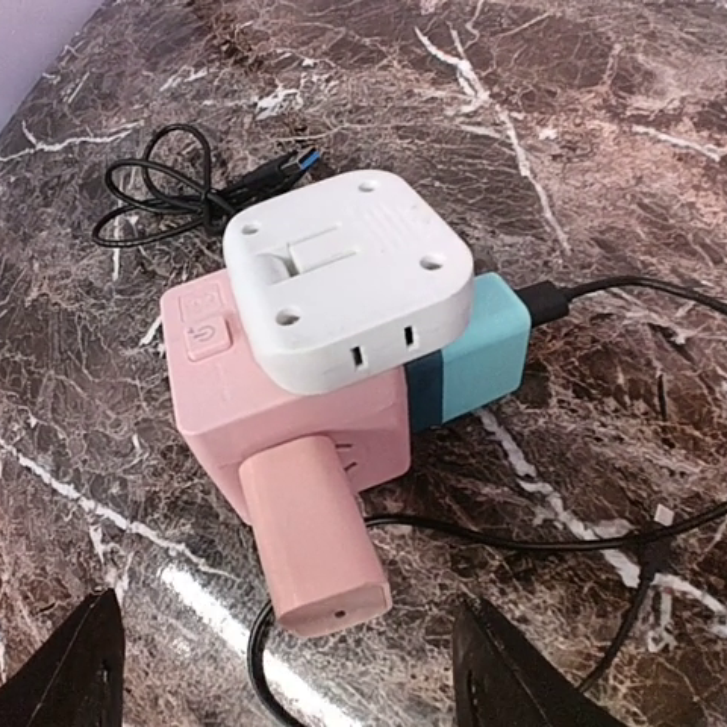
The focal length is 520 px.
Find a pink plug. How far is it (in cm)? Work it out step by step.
Position in the image: (312, 529)
Endpoints: (258, 554), (362, 521)
Span in the image = sqrt((362 - 258)**2 + (554 - 521)**2) = 109 px
Actual span ~ 2.6 cm
Distance = focal length * actual span / span in the image = 520 * 2.6 / 109 = 12.4 cm
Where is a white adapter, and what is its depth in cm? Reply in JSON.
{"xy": [347, 279], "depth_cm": 12.0}
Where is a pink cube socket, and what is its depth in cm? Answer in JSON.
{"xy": [265, 403], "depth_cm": 12.3}
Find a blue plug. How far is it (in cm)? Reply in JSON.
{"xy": [483, 361], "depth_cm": 14.9}
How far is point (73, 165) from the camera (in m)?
0.36
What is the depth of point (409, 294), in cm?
11.3
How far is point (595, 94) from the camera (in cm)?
19.4
